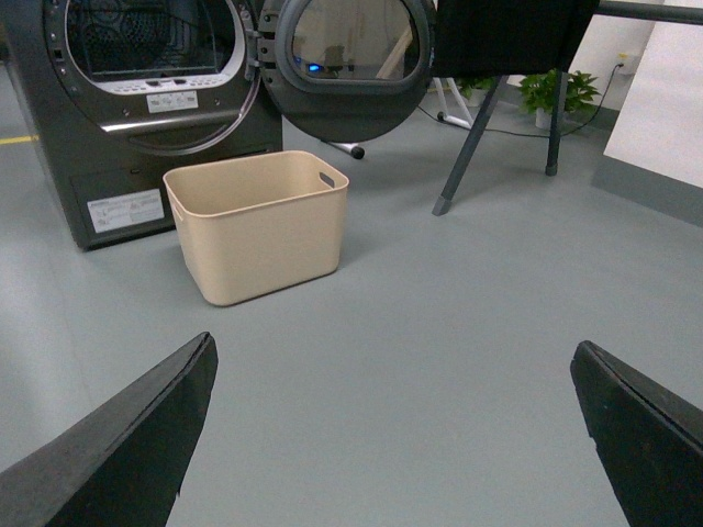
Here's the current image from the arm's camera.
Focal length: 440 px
Input: Along the viewing direction, how far away is the surface at [116, 509] (inches)? Leave out the unit.
Output: 2.6
Input: Along the viewing direction, how far away is the surface at [264, 27] (inches)? Leave out the unit.
Output: 41.5
Input: Along the viewing direction, how far away is the surface at [152, 481] (inches)? Leave out the unit.
Output: 3.0
Input: Along the viewing direction, how far away is the surface at [149, 86] (inches)? Leave out the unit.
Output: 41.5
Input: Along the viewing direction, how far away is the surface at [89, 73] (inches)? Leave out the unit.
Output: 41.5
Input: Along the viewing direction, how far away is the surface at [70, 98] (inches)? Leave out the unit.
Output: 37.8
Input: Please determine how far apart the surface at [315, 288] and the surface at [89, 73] are. (Unit: inches) Leave out the unit.
Output: 29.9
Input: Under 30 inches from the camera, the surface at [315, 288]? Yes or no?
Output: No
